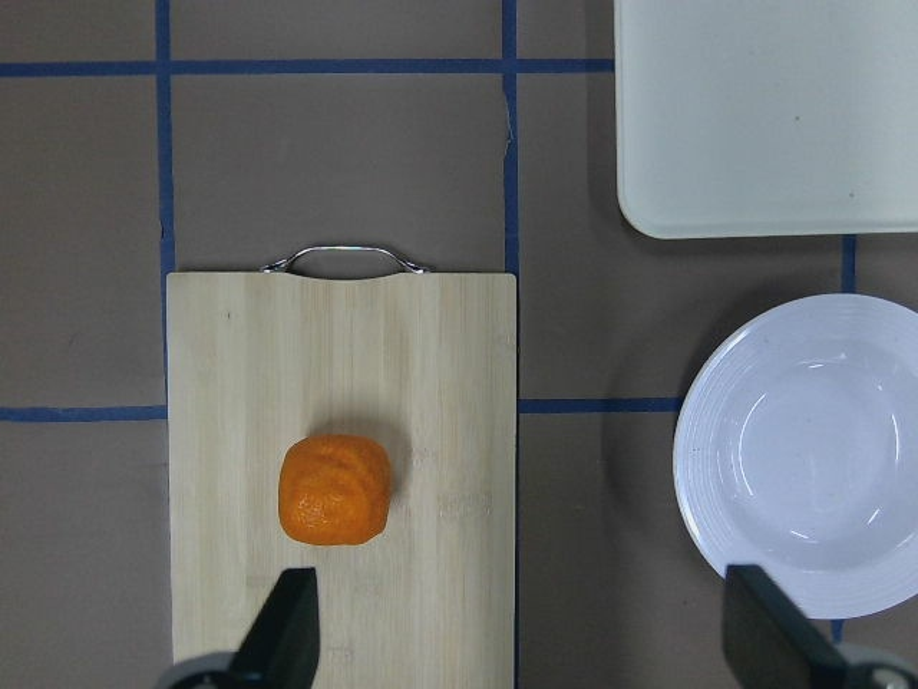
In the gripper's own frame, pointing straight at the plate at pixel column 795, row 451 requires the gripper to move down.
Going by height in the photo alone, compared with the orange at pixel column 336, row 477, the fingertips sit lower.
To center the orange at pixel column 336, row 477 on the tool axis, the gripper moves 9 cm to the left and 5 cm down.
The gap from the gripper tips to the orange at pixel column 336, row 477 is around 26 cm.
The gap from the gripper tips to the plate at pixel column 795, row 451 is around 39 cm.
